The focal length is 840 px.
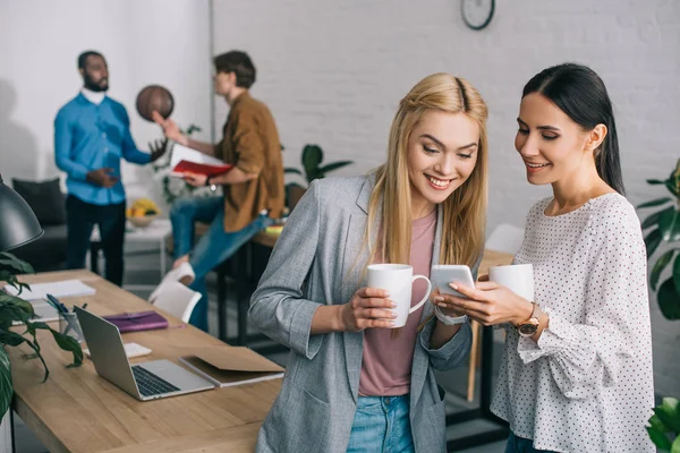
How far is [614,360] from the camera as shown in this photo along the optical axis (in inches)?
55.9

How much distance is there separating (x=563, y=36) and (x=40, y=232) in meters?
3.16

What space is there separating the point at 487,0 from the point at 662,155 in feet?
4.63

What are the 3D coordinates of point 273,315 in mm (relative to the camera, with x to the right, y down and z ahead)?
(-119, 160, 1506)

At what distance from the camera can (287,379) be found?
157 cm

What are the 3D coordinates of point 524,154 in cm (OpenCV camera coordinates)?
(33, -13, 149)

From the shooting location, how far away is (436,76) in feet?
4.77

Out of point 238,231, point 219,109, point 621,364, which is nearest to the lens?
point 621,364

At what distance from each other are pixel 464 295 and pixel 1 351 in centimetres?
109

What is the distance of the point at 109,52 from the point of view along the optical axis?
23.1 feet

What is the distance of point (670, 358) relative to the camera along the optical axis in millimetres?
3891

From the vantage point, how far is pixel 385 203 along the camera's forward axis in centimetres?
151

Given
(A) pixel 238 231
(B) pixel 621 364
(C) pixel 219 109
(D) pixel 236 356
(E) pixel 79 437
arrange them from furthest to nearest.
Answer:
(C) pixel 219 109, (A) pixel 238 231, (D) pixel 236 356, (E) pixel 79 437, (B) pixel 621 364

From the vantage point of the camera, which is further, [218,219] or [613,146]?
[218,219]

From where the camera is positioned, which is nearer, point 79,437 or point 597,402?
point 597,402

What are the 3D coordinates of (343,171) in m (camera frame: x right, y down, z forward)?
(0.03, -0.39, 5.90)

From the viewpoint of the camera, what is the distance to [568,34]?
13.7 ft

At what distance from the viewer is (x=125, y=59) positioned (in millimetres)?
7141

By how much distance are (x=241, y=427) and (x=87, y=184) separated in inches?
138

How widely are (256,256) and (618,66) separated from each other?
7.30 feet

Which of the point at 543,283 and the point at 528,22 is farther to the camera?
the point at 528,22

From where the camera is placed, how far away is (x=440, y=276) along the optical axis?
1.38 m

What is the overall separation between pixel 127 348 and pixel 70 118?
9.81ft
